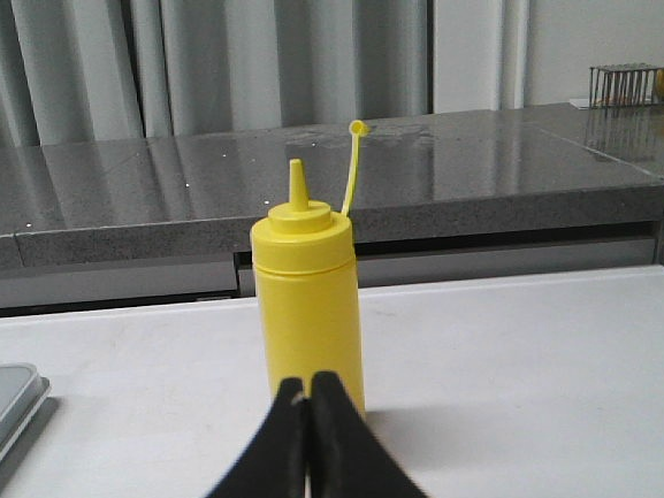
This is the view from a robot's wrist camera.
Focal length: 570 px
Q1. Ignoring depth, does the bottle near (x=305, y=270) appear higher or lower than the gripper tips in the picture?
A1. In the picture, the bottle near (x=305, y=270) appears higher than the gripper tips.

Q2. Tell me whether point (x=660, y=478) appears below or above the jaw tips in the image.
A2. Point (x=660, y=478) appears below the jaw tips in the image.

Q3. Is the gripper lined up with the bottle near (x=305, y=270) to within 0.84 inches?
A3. nope

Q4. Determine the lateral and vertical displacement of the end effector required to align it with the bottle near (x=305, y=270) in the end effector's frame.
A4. Move the gripper 1 centimeter to the left and 4 centimeters down.

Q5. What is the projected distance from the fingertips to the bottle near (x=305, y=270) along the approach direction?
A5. 19 centimeters in the pointing direction.

